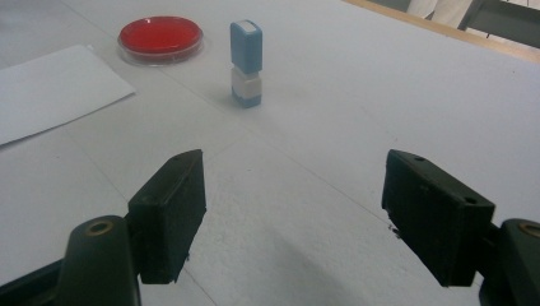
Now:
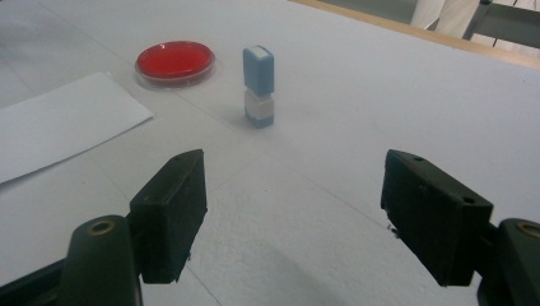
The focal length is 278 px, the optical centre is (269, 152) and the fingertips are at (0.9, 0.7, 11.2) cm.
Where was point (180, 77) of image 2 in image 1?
[165, 52]
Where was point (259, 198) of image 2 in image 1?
[242, 178]
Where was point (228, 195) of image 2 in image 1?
[210, 174]
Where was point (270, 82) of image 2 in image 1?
[258, 59]
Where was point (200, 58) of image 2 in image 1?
[187, 34]
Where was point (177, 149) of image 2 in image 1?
[160, 127]
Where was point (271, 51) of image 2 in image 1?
[260, 26]
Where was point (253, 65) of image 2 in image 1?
[240, 40]
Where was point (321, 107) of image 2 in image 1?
[311, 89]
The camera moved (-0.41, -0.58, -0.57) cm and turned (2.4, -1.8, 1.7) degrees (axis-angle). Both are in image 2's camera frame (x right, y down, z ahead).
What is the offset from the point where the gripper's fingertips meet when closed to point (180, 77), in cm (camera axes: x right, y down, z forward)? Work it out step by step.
In image 1: (165, 52)
Lens distortion: small
Without the rotation = (165, 52) rotated by (-2.4, 1.8, -1.7) degrees = (174, 69)
Disparity in y = 69 − 77 = -8 px, too small to triangulate
Estimated depth ≈ 26.0 cm
Right of the camera = (x − centre x) × depth / focal length = (180 − 269) × 26.0 / 278 = -8.3 cm
Down from the camera = (y − centre y) × depth / focal length = (77 − 152) × 26.0 / 278 = -7.0 cm
Offset = (right, down, depth) − fingertips = (-8.3, -7.0, 26.0) − (0.9, 0.7, 11.2) = (-9.2, -7.7, 14.8) cm
Between the fingers? no
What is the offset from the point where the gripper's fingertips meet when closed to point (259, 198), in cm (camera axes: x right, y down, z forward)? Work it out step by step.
In image 1: (242, 178)
Lens distortion: small
Without the rotation = (242, 178) rotated by (-2.4, 1.8, -1.7) degrees = (252, 190)
Disparity in y = 190 − 198 = -8 px, too small to triangulate
Estimated depth ≈ 17.8 cm
Right of the camera = (x − centre x) × depth / focal length = (259 − 269) × 17.8 / 278 = -0.6 cm
Down from the camera = (y − centre y) × depth / focal length = (198 − 152) × 17.8 / 278 = 2.9 cm
Offset = (right, down, depth) − fingertips = (-0.6, 2.9, 17.8) − (0.9, 0.7, 11.2) = (-1.5, 2.2, 6.6) cm
Between the fingers? no
